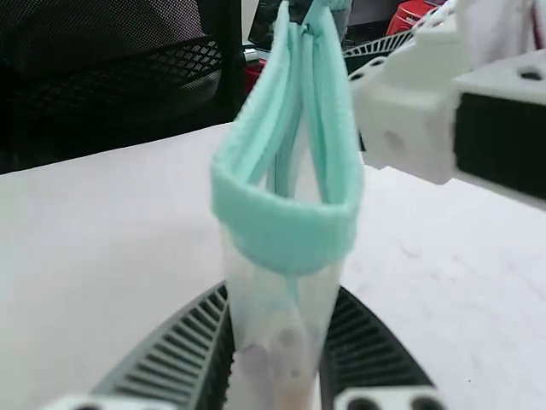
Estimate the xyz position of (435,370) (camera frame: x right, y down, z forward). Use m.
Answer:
(0.098, 0.099, 0.235)

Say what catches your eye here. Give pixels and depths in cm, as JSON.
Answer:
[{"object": "pouch", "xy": [281, 320], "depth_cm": 10.1}]

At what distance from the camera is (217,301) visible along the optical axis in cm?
11.3

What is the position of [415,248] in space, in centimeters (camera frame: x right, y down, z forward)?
(10.7, 3.1, 29.3)

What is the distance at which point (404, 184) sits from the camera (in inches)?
13.23

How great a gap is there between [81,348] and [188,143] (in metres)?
0.211

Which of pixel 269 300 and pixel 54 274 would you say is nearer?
pixel 269 300

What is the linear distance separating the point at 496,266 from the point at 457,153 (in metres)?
0.211

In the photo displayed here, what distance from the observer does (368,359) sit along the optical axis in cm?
8.9

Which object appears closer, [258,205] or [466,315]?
[258,205]

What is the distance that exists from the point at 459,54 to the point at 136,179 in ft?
1.021

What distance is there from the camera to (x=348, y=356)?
91 millimetres

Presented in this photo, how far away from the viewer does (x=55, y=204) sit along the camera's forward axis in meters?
0.350

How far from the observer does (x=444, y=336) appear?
24.8 cm

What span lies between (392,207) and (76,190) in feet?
0.938

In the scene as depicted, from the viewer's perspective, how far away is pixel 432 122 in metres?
0.112

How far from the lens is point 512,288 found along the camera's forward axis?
26.6 centimetres

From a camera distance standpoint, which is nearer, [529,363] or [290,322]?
[290,322]
